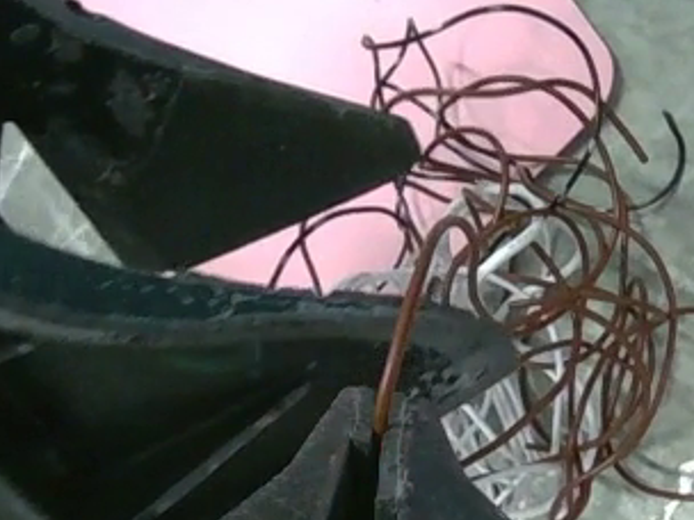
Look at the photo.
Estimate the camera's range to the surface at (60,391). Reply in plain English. The surface at (60,391) is at a depth of 15.4 cm.
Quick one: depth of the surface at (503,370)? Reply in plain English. From where the picture was taken, the surface at (503,370) is about 18.1 cm away.
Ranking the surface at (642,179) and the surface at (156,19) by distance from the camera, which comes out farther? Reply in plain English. Of the surface at (642,179) and the surface at (156,19), the more remote from the camera is the surface at (156,19).
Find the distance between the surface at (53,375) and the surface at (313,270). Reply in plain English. The segment joining the surface at (53,375) and the surface at (313,270) has a length of 19.9 cm.
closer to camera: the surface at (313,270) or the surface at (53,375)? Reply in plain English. When the surface at (313,270) and the surface at (53,375) are compared by distance to the camera, the closer is the surface at (53,375).
